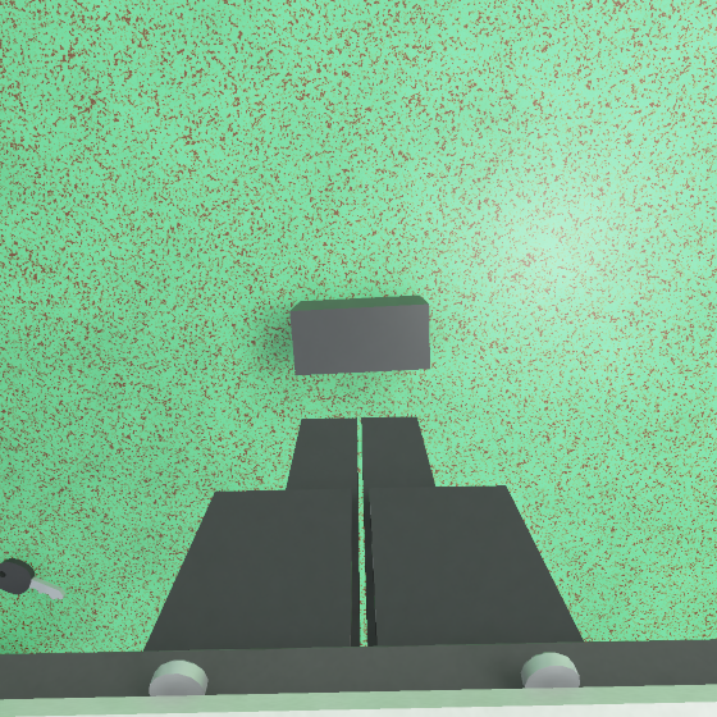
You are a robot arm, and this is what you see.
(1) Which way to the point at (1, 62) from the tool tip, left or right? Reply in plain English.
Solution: To bring the tool in line with the point at (1, 62), nudge it left.
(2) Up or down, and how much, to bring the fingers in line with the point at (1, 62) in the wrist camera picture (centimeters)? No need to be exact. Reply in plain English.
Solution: Seen from the wrist camera, the point at (1, 62) sits off the gripper axis vertically, at 10 centimetres up.
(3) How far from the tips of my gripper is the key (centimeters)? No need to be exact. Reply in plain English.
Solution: From the end effector fingertips to the key it is 26 centimetres.
